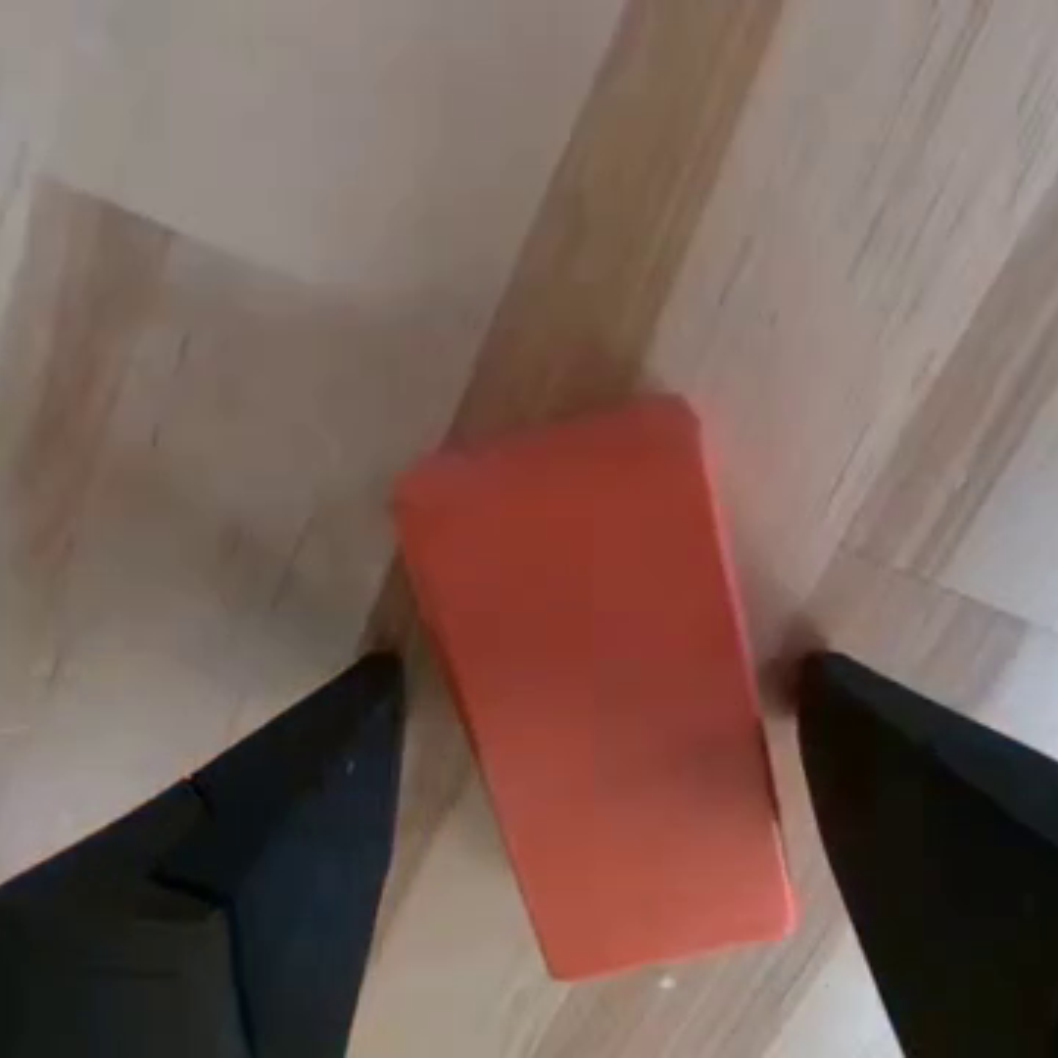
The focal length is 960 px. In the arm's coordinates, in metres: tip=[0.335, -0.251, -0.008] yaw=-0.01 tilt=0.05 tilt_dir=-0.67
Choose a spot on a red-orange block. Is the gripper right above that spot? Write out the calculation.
Red-orange block: pixel (595, 683)
Spot straight below the gripper: (609, 693)
Error right in the image ≈ -0.003 m
Error up in the image ≈ 0.010 m
Image right, in the arm's axes = (cos(yaw), sin(yaw)) = (cos(-0.01), sin(-0.01)) = (1.000, -0.010)
Image up, in the arm's axes = (-sin(yaw), cos(yaw)) = (0.010, 1.000)
Move = error right × image right + error up × image up = -0.003 × (1.000, -0.010) + 0.010 × (0.010, 1.000) = (-0.003, 0.010) m
New position = tip + move = (0.335, -0.251) + (-0.003, 0.010) = (0.332, -0.241) m
Length of the move = √((-0.003)² + 0.010²) = 0.010 m
Lined up (within 0.02 m)? 0.010 < 0.02, so yes
